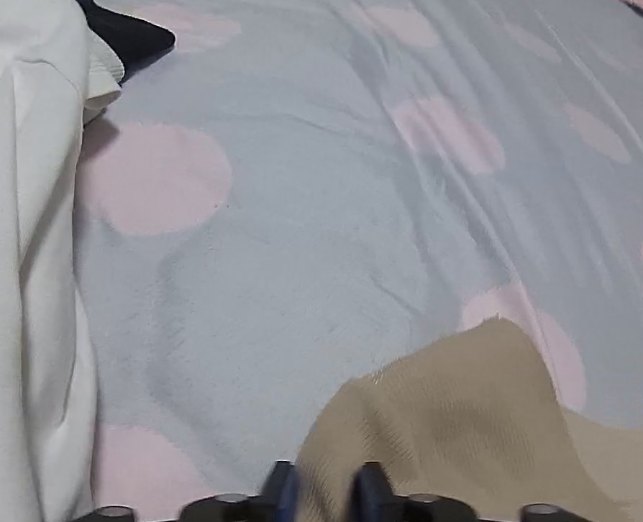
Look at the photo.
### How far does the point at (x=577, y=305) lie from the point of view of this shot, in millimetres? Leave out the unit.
250

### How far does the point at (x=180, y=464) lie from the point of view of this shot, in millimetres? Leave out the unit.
154

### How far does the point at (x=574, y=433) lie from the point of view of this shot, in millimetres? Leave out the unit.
196

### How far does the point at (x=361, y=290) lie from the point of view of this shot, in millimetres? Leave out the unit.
217

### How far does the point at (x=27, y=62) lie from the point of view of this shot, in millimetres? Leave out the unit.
166

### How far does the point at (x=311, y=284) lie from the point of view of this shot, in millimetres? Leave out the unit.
212

